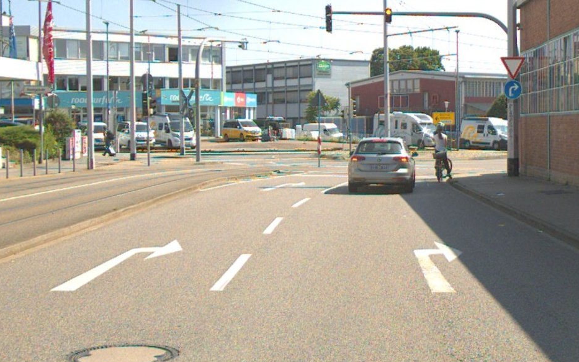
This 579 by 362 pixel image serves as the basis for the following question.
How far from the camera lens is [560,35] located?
26864mm

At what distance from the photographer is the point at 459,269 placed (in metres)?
11.7

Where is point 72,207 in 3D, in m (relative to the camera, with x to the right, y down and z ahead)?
(-4.42, 0.51, 20.90)

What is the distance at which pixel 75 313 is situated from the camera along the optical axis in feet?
29.2

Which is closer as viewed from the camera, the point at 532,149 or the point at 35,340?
the point at 35,340

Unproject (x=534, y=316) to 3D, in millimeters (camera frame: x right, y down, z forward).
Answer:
(2130, 1126, 8652)

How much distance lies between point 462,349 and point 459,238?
790 centimetres

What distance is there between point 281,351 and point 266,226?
975 cm

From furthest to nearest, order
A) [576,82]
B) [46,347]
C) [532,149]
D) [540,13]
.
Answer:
[532,149] → [540,13] → [576,82] → [46,347]

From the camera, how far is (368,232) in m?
16.1

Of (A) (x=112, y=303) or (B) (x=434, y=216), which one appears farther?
(B) (x=434, y=216)

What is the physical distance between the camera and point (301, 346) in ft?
24.5

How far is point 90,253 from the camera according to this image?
43.9 feet

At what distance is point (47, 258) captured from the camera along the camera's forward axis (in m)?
13.0

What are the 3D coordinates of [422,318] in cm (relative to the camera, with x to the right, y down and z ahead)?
(114, 112, 853)

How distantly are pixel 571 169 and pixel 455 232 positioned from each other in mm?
10744

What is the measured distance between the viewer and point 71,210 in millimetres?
19655

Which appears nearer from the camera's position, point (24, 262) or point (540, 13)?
point (24, 262)

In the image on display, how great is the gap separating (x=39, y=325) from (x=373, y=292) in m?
3.24

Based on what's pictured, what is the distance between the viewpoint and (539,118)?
3011 cm

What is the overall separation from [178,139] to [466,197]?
53.6 meters

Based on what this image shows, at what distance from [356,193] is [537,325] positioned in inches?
751

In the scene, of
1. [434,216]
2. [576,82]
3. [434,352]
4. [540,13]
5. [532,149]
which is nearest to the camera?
[434,352]
